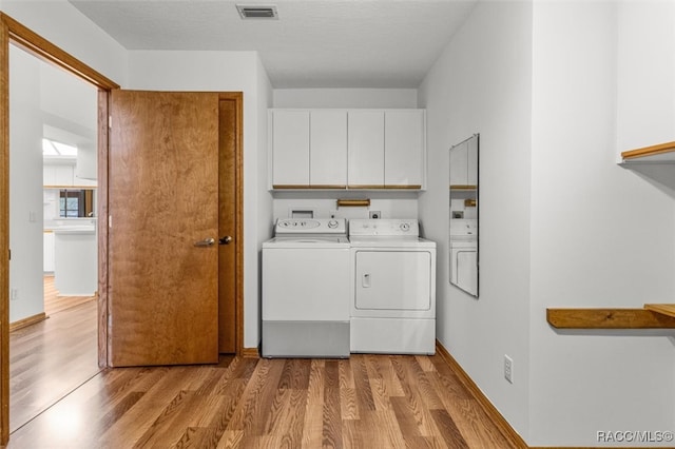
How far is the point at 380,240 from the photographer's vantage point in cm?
365

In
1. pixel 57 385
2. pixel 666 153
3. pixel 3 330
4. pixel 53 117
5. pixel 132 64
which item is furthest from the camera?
pixel 53 117

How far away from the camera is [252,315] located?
3.33 metres

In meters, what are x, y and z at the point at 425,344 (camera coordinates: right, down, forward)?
(0.70, 0.95, 3.38)

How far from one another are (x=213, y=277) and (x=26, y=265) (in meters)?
2.43

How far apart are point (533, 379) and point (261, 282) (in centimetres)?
216

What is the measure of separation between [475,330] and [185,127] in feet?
7.82

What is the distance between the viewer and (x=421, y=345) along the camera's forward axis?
338 centimetres

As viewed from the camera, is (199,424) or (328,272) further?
(328,272)

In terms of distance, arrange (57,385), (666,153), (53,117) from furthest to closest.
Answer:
(53,117)
(57,385)
(666,153)

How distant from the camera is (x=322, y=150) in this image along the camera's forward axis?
12.8 feet

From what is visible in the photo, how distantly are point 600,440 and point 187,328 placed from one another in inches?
100

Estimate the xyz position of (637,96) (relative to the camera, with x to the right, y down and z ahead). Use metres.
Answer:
(1.23, -0.52, 1.75)

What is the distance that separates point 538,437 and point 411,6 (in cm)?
240

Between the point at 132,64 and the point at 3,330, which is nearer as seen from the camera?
the point at 3,330

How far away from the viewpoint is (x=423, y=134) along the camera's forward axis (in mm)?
3908

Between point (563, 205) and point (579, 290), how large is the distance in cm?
38

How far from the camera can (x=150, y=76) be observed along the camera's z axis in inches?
130

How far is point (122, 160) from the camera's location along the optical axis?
9.91 feet

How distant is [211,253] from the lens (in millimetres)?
3088

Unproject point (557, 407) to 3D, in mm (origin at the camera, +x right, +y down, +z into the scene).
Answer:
(970, 807, 1888)

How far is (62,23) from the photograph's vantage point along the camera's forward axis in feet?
8.11

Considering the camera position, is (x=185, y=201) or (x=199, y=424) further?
(x=185, y=201)
